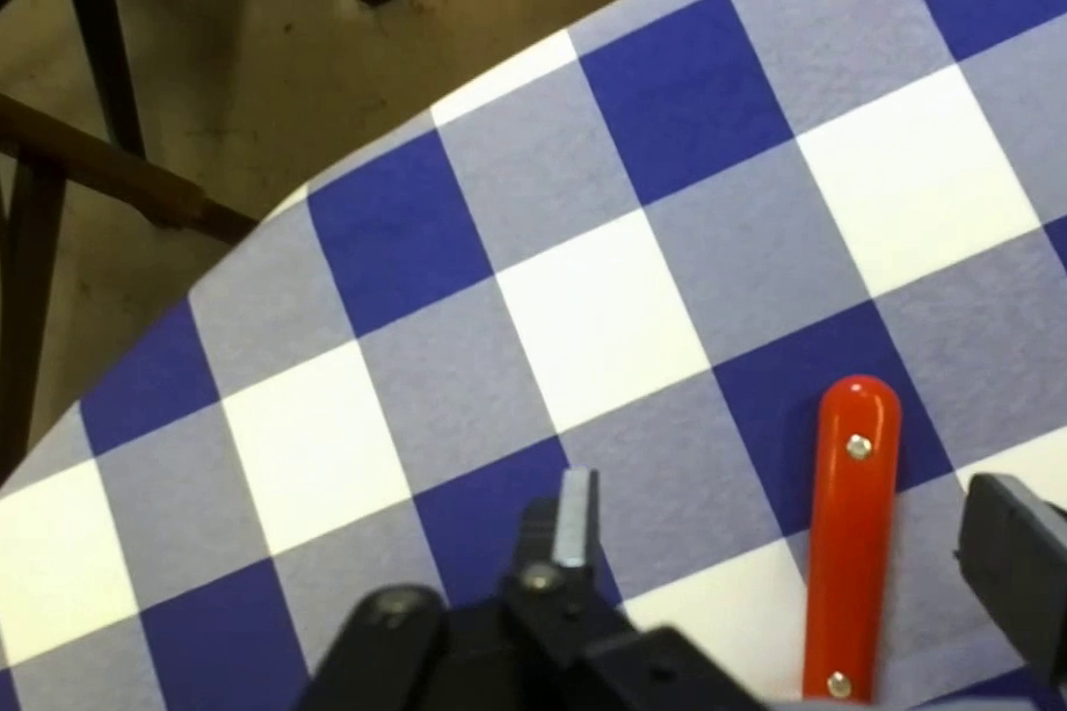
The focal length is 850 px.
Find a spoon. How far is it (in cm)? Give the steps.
Pixel: (854, 545)
Endpoints: (810, 535), (891, 541)
Apparent size = sqrt((891 - 810)^2 + (541 - 535)^2) = 81 px
Physical size: about 1.7 cm
Depth = focal length * physical size / apparent size = 850 * 1.7 / 81 = 17.8 cm
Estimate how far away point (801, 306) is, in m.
0.202
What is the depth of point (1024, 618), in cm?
14.1
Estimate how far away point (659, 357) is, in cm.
20.7
